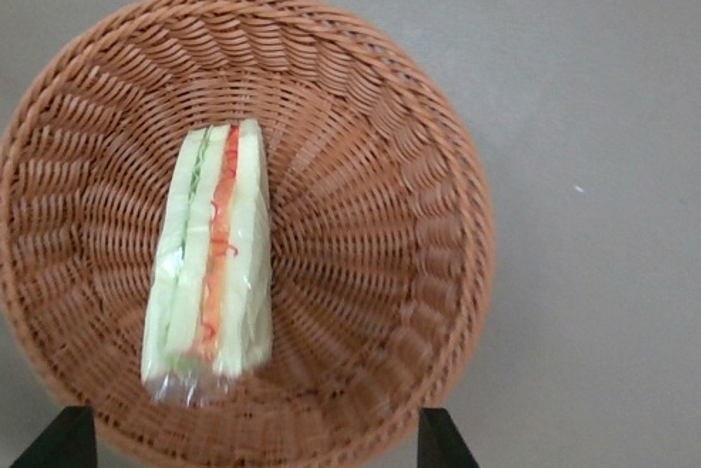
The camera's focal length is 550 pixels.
Suppose the gripper extends 100 mm forward. Do the fingertips end up short of the point level with the basket located at (413, 161)? Yes or no?
Yes
Which way along the image's horizontal axis does the sandwich need to go to meet the basket located at (413, 161)? Reply with left or right.
Right
in the photo, does the basket located at (413, 161) have to go down or up to get to the sandwich?
Down
Would going 50 mm forward take the gripper's fingertips beyond the sandwich? Yes or no?
No
